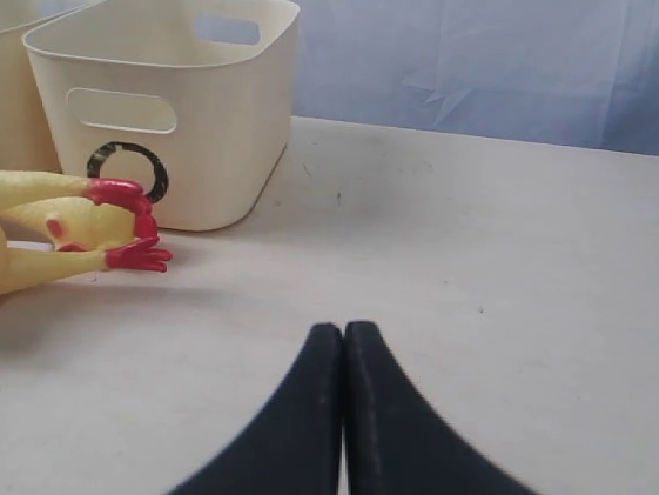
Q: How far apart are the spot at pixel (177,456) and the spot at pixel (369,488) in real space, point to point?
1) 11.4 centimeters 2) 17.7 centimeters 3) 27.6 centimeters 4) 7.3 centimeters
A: 3
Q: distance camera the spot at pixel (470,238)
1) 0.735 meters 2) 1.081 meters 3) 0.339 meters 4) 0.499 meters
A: 4
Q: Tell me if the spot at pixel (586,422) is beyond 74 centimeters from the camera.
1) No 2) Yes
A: 1
